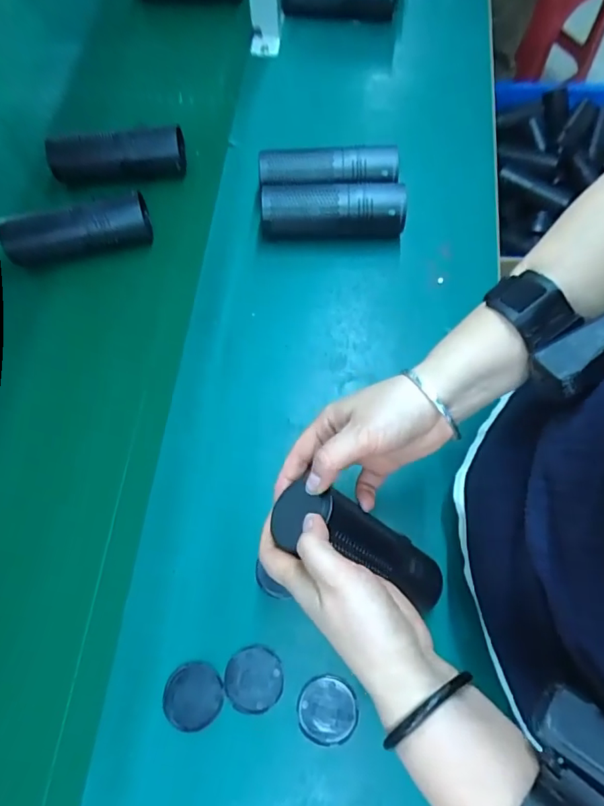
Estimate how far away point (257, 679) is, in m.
0.428
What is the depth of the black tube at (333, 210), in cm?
57.9
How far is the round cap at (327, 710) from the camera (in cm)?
42.3
